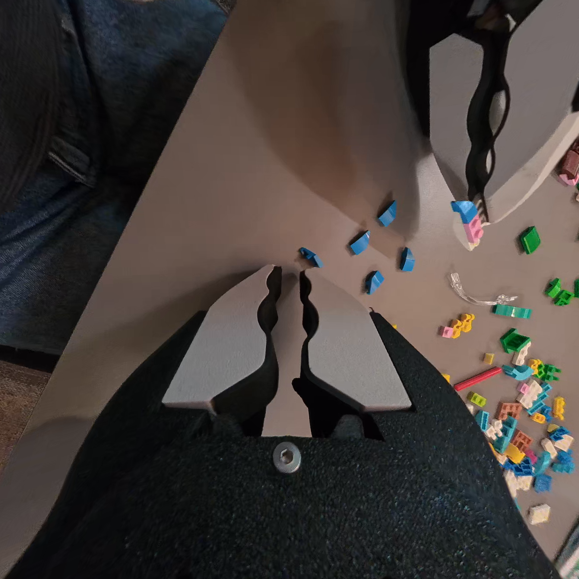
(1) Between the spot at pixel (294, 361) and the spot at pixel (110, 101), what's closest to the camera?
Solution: Of the spot at pixel (294, 361) and the spot at pixel (110, 101), the camera is closer to the spot at pixel (294, 361).
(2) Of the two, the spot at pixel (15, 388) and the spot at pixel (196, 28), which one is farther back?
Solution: Between the spot at pixel (15, 388) and the spot at pixel (196, 28), the object deeper in the scene is the spot at pixel (15, 388).
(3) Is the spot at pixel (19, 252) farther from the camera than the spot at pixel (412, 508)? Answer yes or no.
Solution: Yes.
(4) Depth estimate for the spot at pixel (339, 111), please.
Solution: Looking through the camera, the spot at pixel (339, 111) is about 141 millimeters away.
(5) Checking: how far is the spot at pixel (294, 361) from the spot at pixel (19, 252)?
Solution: The real-world distance between the spot at pixel (294, 361) and the spot at pixel (19, 252) is approximately 251 millimeters.
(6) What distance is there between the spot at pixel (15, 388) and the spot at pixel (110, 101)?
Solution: The distance from the spot at pixel (15, 388) to the spot at pixel (110, 101) is 974 millimeters.
